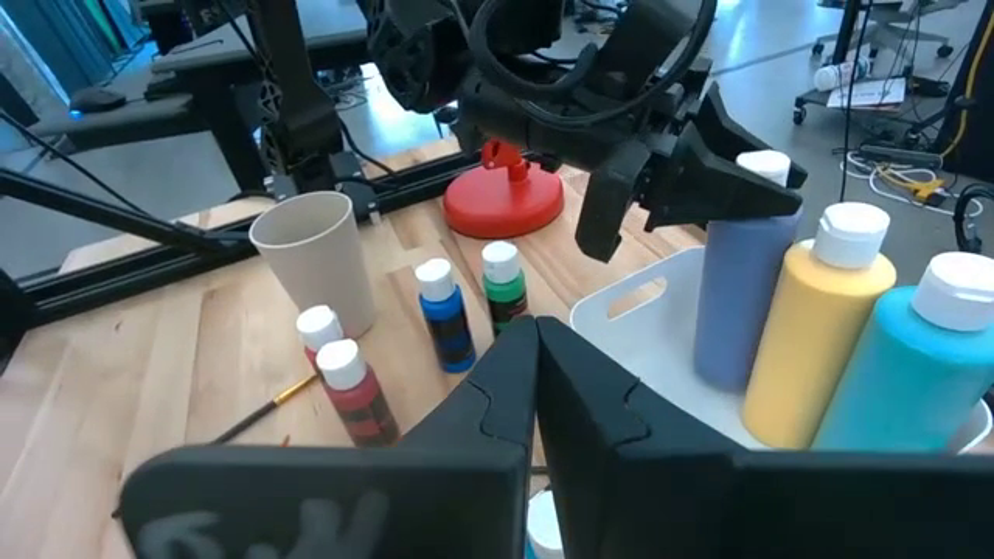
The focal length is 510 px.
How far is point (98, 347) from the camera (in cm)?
52.2
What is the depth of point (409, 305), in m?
0.504
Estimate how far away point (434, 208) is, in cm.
64.7
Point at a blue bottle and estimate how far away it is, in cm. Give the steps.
Pixel: (443, 309)
Edges: (426, 321), (465, 311)
Apparent span = sqrt((465 - 426)^2 + (321 - 311)^2) = 40 px
Real span ≈ 3.1 cm
Distance = focal length * real span / apparent span = 510 * 3.1 / 40 = 39.5 cm
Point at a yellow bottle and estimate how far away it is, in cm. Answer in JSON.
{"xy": [836, 274], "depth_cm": 24.7}
